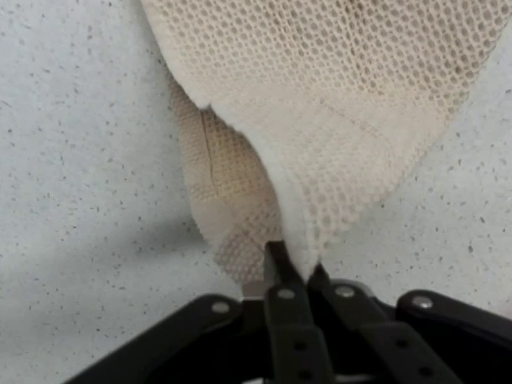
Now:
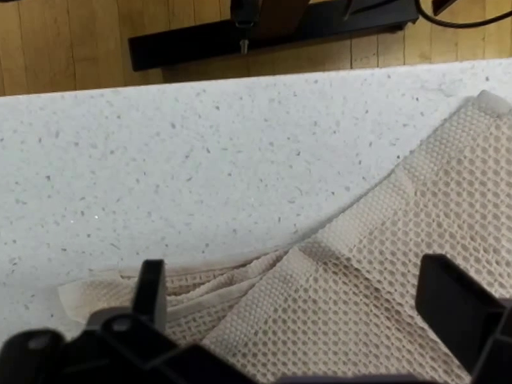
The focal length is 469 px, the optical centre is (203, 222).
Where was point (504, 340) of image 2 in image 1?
on the gripper
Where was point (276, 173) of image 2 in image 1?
out of view
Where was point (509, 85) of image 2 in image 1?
out of view
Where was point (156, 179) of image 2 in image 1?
out of view
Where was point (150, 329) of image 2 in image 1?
on the gripper
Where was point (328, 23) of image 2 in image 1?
out of view
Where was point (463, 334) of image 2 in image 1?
on the gripper
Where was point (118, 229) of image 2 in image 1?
out of view
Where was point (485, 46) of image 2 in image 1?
out of view
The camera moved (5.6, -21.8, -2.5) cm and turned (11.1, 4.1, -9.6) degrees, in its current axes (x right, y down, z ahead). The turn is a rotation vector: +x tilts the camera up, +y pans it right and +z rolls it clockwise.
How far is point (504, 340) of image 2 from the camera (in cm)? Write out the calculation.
Same point in image 1: it moves with the camera, so can't triangulate
Depth ≈ 9.7 cm
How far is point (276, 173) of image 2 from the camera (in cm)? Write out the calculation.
Same point in image 1: out of view, so can't triangulate
Depth ≈ 26.4 cm
